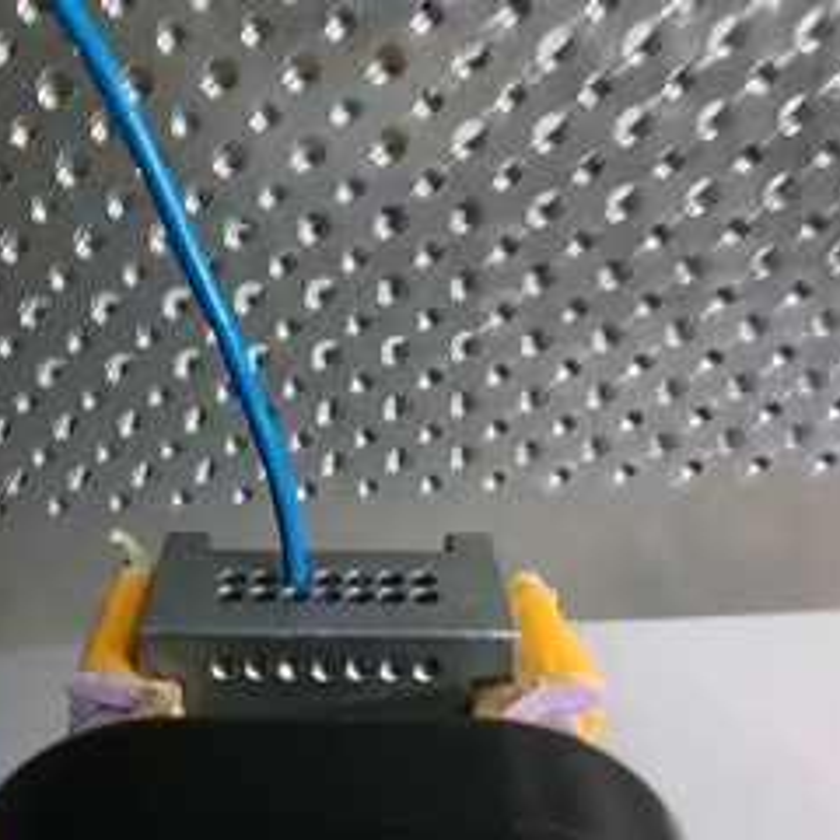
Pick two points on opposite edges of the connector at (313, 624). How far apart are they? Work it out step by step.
Physical size: about 4.2 cm
Endpoints: (138, 624), (512, 624)
Size in the image = 512 - 138 = 374 px
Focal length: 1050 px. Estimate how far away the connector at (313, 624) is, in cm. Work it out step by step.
Depth = focal length * physical size / size in the image = 1050 * 4.2 / 374 = 11.8 cm
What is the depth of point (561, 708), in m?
0.119
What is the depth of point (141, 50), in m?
0.251
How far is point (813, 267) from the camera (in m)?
0.285
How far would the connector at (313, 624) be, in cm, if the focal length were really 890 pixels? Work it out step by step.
Depth = focal length * physical size / size in the image = 890 * 4.2 / 374 = 10.0 cm
